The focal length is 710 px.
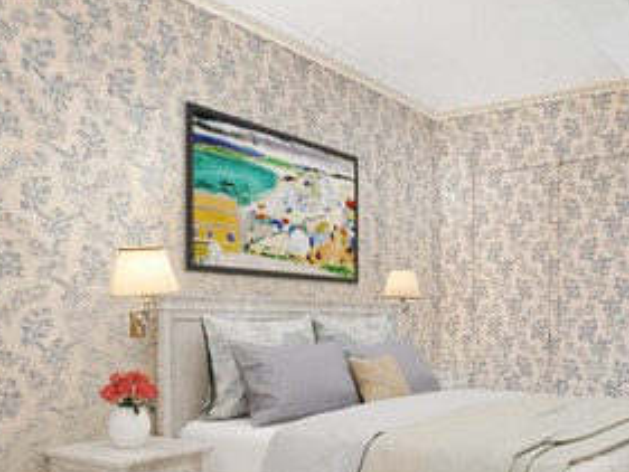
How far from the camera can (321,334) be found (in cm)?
404

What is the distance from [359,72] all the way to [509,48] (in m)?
1.03

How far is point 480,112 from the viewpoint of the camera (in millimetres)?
5655

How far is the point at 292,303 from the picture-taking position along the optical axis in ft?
13.7

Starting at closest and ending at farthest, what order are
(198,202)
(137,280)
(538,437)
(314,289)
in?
(538,437), (137,280), (198,202), (314,289)

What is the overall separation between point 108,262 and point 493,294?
10.2 ft

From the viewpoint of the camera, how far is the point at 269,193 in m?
4.25

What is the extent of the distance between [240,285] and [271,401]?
1.04 meters

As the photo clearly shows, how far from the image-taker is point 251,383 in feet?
10.6

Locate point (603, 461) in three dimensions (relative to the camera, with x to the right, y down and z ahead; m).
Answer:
(0.99, 0.78, 2.26)

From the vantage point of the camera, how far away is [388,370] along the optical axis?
367cm

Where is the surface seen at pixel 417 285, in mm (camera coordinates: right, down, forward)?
(740, 356, 4966)

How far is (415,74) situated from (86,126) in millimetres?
2523

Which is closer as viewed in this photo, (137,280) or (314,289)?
(137,280)

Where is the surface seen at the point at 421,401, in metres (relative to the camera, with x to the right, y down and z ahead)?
(0.54, 0.83, 3.42)

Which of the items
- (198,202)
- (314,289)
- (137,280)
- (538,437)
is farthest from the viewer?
(314,289)

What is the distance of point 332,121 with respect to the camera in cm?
478

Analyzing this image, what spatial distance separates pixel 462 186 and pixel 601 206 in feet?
3.81

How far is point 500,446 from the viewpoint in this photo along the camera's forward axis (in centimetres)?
234

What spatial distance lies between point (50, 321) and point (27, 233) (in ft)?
1.20

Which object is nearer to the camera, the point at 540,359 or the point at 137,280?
the point at 137,280

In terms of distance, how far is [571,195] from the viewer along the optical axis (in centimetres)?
509

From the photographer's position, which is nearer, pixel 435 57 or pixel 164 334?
pixel 164 334
